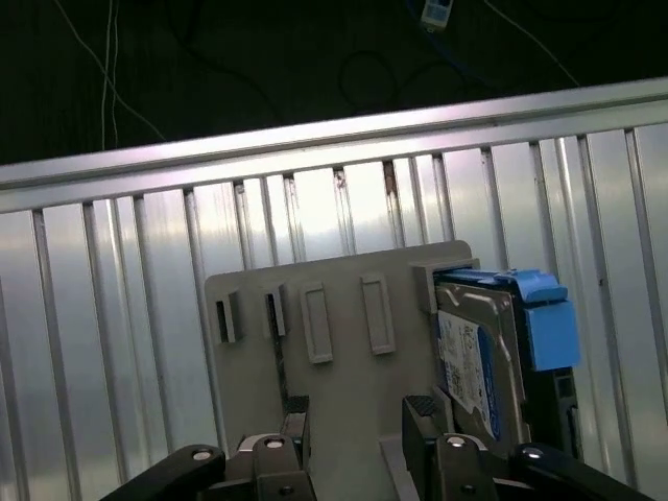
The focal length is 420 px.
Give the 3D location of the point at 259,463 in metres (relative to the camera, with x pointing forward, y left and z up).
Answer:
(0.102, 0.018, -0.052)

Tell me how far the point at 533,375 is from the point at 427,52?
119.2cm

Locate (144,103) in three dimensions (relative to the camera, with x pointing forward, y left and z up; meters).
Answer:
(1.158, 0.526, 0.426)

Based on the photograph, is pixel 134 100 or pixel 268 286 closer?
pixel 268 286

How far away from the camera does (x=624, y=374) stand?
1.083ft

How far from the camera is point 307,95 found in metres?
1.16

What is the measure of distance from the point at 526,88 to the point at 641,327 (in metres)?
1.04

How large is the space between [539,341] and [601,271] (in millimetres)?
216

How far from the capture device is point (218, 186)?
0.33 m

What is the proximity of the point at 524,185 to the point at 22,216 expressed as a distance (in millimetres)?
400

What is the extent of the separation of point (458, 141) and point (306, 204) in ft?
0.43

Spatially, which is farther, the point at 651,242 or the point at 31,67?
the point at 31,67

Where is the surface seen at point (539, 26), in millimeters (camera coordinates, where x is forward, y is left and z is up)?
(1179, -598, 658)

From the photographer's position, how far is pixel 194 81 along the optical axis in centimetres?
115.9

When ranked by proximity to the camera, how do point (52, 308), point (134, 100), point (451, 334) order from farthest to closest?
point (134, 100), point (52, 308), point (451, 334)

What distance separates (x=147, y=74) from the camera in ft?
3.80

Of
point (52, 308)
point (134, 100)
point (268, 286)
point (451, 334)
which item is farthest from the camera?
point (134, 100)

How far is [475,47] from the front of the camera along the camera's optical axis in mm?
1173

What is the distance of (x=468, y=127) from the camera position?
0.34 metres

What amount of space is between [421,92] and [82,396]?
1115 millimetres

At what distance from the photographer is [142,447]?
32.2 cm

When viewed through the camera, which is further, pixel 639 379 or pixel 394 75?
pixel 394 75

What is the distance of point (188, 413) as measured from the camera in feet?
1.06
